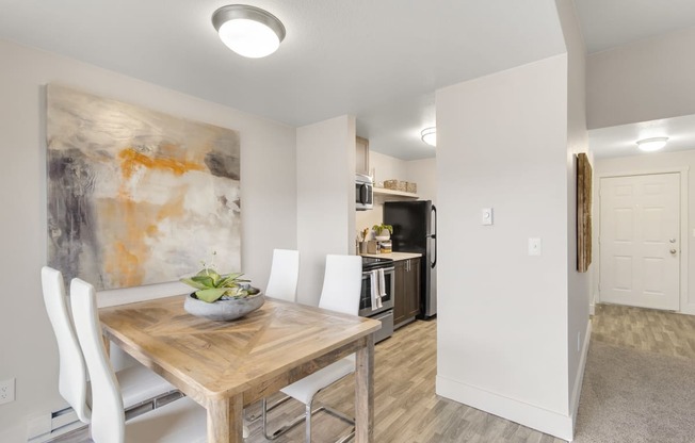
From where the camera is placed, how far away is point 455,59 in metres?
2.06

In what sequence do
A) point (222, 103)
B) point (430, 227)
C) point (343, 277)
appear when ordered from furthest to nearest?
1. point (430, 227)
2. point (222, 103)
3. point (343, 277)

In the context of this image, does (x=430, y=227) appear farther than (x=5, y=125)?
Yes

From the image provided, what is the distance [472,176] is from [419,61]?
874 mm

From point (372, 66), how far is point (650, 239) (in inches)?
196

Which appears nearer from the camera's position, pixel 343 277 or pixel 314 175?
pixel 343 277

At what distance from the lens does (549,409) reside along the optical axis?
200 cm

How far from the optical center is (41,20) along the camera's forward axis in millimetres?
1711

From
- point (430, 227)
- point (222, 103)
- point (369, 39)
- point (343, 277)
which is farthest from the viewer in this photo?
point (430, 227)

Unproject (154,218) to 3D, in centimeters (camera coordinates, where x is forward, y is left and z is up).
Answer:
(242, 145, 2)

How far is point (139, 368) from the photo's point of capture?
1.90 m

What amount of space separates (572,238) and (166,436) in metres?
2.47

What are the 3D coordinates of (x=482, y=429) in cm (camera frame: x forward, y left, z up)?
(204, -85, -132)

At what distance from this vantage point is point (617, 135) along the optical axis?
3.41m

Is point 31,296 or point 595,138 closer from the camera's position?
point 31,296

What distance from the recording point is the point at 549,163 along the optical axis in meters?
2.02

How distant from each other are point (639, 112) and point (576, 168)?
1277mm

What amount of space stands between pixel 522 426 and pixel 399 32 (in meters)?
2.52

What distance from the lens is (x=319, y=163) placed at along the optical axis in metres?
3.41

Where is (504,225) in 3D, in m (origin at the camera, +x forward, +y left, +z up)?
(2.20, -1.07, -0.03)

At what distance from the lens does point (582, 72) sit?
2.72 m

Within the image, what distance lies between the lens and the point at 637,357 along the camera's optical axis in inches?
120

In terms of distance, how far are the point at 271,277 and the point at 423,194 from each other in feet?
11.1
